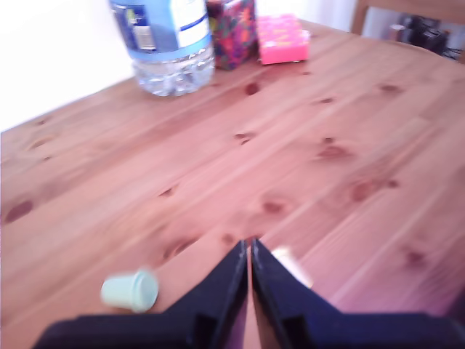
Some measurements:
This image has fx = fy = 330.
**Tell me the actual length of the green capsule. Answer in inches. Format: JSON**
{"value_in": 2.1}

**Distance of the green capsule from the lens (inches)? Format: JSON**
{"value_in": 11.5}

**How wide is the green capsule from the gripper's point of view (inches)? Format: JSON**
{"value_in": 1.2}

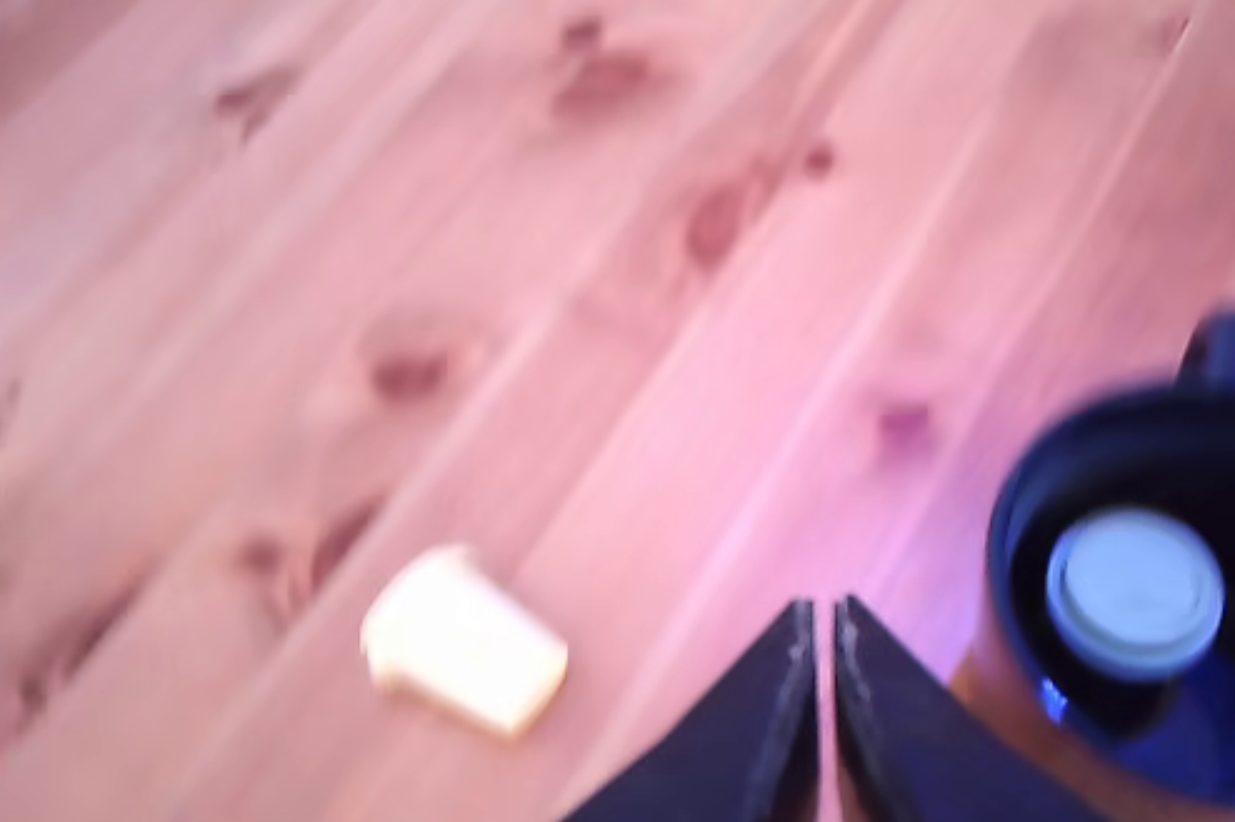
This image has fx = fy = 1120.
**Distance of the pale capsule from the lens (inches)? Format: JSON**
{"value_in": 9.5}

**How wide is the pale capsule from the gripper's point of view (inches)? Format: JSON**
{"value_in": 1.4}

